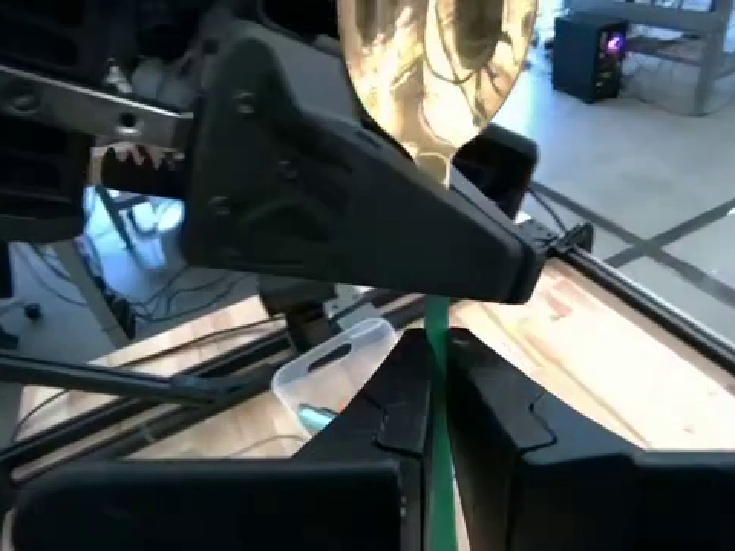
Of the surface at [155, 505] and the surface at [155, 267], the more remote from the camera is the surface at [155, 267].
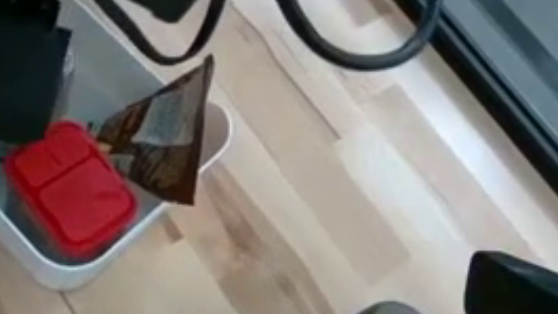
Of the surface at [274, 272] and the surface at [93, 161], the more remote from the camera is the surface at [274, 272].
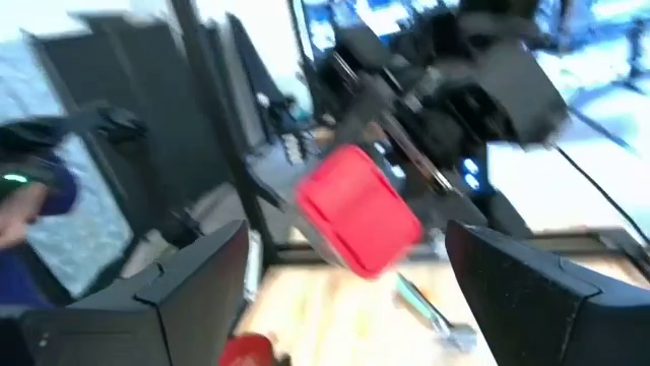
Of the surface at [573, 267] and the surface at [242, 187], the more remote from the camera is the surface at [242, 187].
